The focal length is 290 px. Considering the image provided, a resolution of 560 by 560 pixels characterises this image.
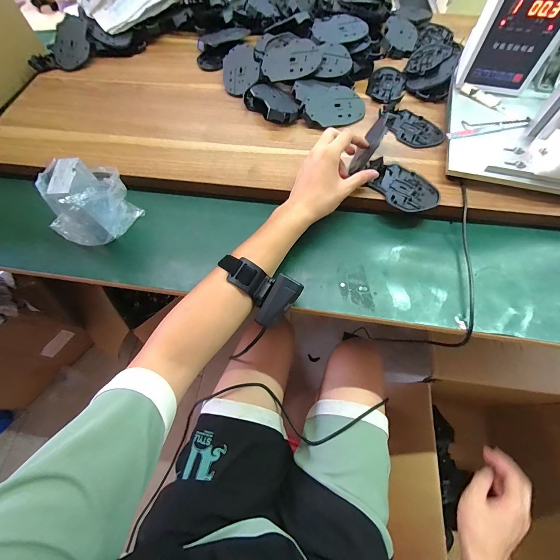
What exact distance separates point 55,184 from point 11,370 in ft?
2.68

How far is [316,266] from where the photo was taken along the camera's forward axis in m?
0.42

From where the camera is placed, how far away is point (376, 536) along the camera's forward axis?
0.40 m

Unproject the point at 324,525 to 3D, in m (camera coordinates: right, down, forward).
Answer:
(0.061, 0.338, 0.393)

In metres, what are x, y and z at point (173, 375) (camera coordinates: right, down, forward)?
(-0.120, 0.107, 0.323)

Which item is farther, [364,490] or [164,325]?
[364,490]

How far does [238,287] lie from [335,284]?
14.0 cm

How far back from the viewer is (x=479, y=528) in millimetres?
377

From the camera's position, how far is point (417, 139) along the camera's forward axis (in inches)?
19.36

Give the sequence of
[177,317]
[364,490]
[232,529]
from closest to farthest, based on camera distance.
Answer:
[177,317], [232,529], [364,490]

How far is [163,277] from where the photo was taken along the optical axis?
16.85 inches

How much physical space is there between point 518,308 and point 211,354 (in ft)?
1.33

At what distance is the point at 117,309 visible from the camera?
103.1cm

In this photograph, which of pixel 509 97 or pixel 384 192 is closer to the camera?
pixel 384 192

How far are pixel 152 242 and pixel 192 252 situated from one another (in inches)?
2.62

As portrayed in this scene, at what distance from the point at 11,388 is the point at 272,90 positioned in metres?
1.15

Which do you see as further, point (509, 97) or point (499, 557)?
point (509, 97)

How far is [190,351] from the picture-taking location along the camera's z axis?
1.084 feet

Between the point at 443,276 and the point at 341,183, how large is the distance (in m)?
0.20

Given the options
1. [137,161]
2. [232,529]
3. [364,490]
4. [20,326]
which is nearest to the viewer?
[232,529]

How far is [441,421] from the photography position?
0.98m

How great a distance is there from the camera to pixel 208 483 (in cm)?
41.5

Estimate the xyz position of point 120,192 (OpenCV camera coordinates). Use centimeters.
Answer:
(-23.5, -12.9, 42.2)
